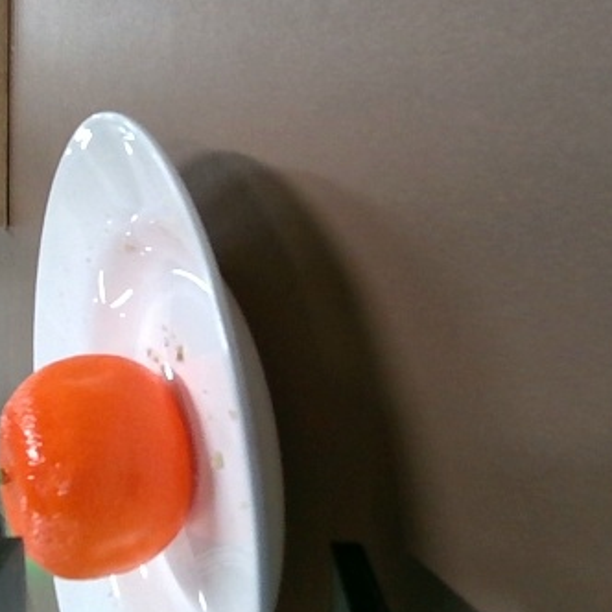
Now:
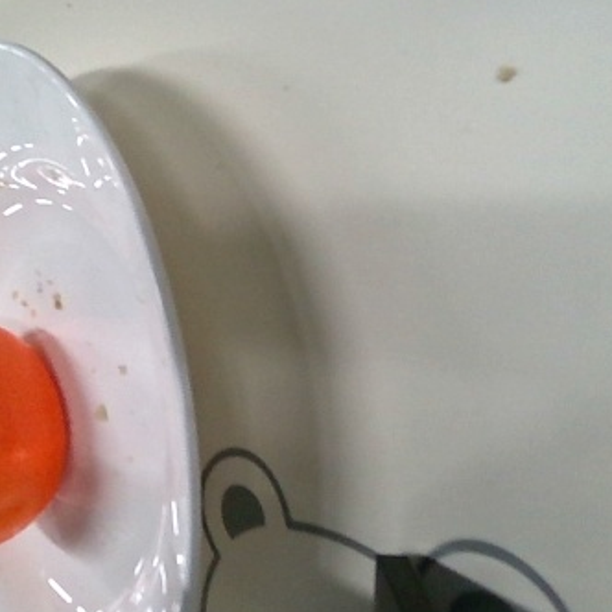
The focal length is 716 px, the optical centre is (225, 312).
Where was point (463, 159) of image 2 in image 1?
out of view
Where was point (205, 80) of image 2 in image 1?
out of view
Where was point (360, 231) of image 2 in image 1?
out of view
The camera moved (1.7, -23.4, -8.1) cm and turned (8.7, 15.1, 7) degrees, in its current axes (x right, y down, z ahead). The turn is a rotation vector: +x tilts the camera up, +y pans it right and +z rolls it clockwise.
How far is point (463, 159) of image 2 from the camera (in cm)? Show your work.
In image 1: out of view, so can't triangulate
Depth by eye ≈ 13.1 cm
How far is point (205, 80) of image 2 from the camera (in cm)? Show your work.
In image 1: out of view, so can't triangulate
Depth by eye ≈ 18.3 cm
